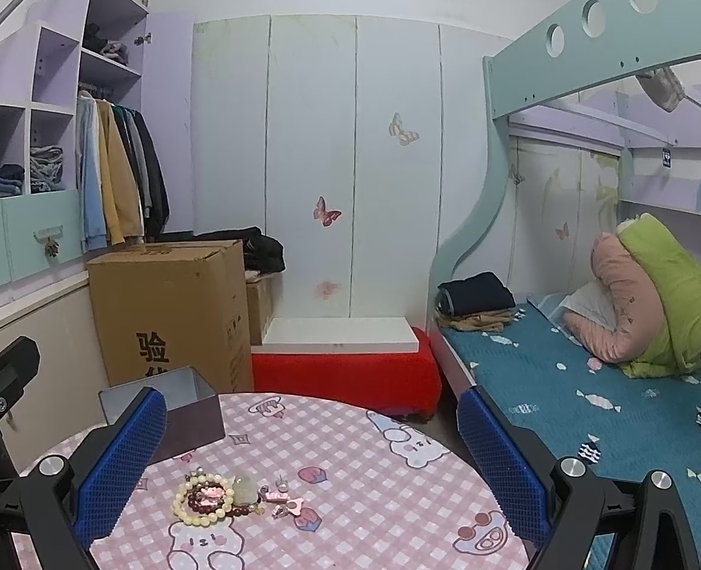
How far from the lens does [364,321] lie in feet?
5.555

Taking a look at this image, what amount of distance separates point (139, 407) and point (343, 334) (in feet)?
4.805

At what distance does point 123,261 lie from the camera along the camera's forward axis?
906 millimetres

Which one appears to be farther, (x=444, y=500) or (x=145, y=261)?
(x=145, y=261)

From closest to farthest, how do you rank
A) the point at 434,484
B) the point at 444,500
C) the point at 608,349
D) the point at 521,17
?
the point at 444,500
the point at 434,484
the point at 608,349
the point at 521,17

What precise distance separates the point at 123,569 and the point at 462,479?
362 millimetres

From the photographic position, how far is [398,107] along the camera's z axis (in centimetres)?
151.1

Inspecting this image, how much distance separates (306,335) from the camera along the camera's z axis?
1517 mm

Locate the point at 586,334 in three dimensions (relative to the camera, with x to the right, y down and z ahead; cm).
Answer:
(98.4, 19.7, 127.7)

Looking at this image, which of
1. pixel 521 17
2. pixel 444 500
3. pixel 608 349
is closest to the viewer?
pixel 444 500

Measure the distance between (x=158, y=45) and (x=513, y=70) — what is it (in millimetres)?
1580

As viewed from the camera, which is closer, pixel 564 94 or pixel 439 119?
pixel 564 94

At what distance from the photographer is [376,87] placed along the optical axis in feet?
4.860

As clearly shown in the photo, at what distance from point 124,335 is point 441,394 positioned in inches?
53.33

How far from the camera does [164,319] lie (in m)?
0.955

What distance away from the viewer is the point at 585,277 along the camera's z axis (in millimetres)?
1743

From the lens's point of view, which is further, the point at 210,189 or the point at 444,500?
the point at 210,189

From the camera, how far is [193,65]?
1.390m

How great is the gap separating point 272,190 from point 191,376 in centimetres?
124.8

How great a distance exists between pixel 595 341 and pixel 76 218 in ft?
6.488

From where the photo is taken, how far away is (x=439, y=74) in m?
1.473

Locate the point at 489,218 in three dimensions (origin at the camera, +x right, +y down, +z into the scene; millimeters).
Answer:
(665, -314, 1632)

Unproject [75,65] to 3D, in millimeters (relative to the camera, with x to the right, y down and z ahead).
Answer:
(-951, -798, 840)
